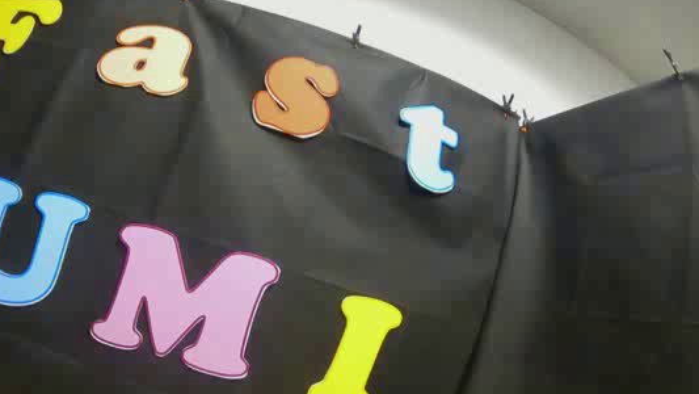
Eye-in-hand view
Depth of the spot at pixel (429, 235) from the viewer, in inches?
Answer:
44.0 inches
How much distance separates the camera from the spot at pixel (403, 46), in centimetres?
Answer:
137.9 centimetres
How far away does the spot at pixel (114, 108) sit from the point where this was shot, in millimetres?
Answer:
924 millimetres
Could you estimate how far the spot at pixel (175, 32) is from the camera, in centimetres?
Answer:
104.2 centimetres
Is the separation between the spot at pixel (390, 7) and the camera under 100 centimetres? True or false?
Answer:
false
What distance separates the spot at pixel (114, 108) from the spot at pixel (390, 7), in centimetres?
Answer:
122.2 centimetres
